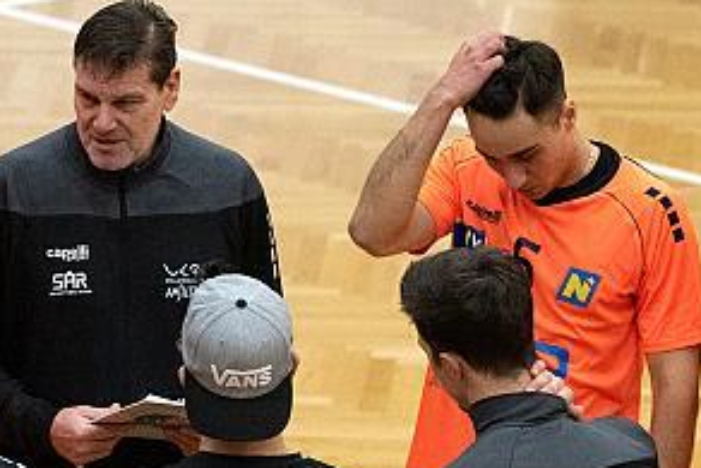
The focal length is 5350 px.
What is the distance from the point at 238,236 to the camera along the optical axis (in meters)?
12.2

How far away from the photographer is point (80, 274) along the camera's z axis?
11928mm

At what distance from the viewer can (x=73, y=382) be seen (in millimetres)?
11997

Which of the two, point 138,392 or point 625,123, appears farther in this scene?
point 625,123

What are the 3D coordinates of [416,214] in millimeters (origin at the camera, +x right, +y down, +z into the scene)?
(156, -45, 12654)

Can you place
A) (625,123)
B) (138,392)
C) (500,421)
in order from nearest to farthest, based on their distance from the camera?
(500,421) → (138,392) → (625,123)

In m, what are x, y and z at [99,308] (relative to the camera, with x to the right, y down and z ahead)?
(-0.56, 0.17, 11.96)

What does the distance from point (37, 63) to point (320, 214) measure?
11.9 ft

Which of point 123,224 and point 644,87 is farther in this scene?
point 644,87

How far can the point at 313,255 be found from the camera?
21235mm

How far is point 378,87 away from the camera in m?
24.9

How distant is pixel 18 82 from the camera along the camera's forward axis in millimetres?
24790

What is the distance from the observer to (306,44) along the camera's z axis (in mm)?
25973

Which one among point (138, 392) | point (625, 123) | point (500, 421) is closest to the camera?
point (500, 421)

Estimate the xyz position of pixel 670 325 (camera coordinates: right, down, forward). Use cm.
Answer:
(73, 21, 1213)

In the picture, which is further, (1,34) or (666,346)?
(1,34)

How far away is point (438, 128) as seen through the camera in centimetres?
1219

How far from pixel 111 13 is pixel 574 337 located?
4.23 ft

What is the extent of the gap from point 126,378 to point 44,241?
0.36 m

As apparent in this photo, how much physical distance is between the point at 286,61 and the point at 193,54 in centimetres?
47

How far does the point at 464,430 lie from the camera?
12076 mm

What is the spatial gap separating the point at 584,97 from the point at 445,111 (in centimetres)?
1250

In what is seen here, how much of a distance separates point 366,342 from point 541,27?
21.4 feet
